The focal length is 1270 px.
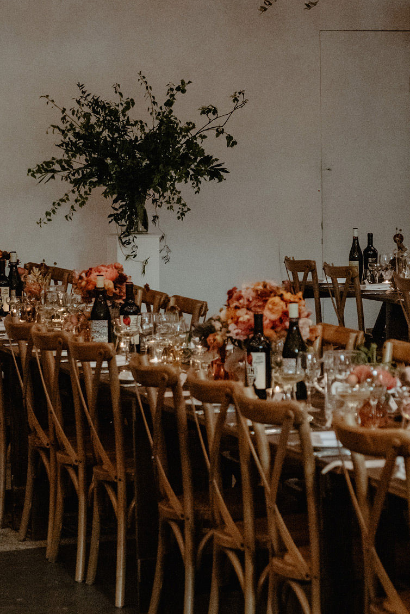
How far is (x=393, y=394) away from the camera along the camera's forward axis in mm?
4178

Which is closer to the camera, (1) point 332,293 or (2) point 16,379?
(2) point 16,379

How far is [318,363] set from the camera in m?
4.81

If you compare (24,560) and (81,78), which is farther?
(81,78)

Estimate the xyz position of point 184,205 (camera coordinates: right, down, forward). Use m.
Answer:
(-0.17, -0.86, 10.80)

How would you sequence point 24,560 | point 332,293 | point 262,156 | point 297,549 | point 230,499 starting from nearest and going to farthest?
point 297,549, point 230,499, point 24,560, point 332,293, point 262,156

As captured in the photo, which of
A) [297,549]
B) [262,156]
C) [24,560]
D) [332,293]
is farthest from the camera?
[262,156]

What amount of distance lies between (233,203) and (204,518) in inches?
281

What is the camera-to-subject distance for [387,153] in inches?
464

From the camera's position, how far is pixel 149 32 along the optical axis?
36.3 feet

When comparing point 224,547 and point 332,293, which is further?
point 332,293

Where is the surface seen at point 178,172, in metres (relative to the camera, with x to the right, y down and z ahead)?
(-0.20, -1.04, 9.86)

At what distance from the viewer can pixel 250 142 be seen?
11411mm

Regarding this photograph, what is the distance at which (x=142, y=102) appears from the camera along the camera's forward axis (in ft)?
36.4

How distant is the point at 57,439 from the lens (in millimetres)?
5600

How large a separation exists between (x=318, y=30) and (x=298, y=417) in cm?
842

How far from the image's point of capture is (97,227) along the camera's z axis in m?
11.0

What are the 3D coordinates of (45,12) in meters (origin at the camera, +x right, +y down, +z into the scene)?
(-1.35, -2.50, 10.77)

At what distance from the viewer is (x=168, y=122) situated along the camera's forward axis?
9928 mm

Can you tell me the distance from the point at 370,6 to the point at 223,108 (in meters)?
1.71

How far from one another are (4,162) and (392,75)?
3705 mm

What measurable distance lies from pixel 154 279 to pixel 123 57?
204 centimetres

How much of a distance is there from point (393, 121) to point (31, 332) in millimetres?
6897
